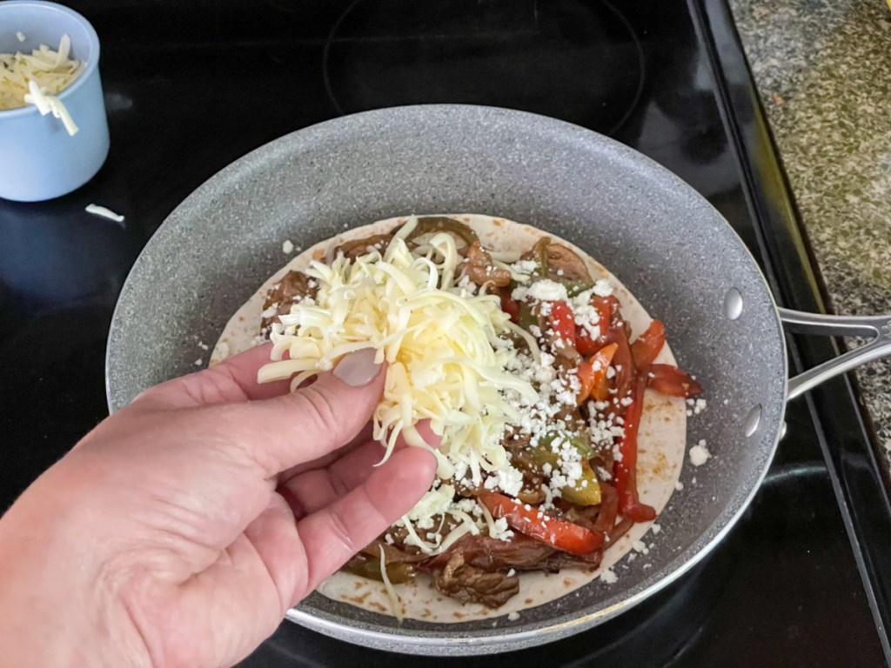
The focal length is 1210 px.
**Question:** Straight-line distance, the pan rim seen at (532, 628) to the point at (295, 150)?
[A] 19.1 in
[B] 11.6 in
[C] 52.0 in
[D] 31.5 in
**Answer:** B

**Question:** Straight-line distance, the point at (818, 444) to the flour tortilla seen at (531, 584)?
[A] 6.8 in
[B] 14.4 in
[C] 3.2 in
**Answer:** A

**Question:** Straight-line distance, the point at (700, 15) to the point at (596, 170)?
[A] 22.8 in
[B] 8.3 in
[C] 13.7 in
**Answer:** B

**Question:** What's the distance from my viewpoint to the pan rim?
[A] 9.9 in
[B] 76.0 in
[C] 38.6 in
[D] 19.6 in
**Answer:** D

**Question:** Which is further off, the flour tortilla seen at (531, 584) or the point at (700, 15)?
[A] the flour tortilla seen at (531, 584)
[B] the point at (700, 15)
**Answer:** B

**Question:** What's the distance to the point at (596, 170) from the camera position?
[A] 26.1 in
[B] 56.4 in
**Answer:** A

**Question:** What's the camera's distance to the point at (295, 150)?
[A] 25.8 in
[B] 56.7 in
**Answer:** A

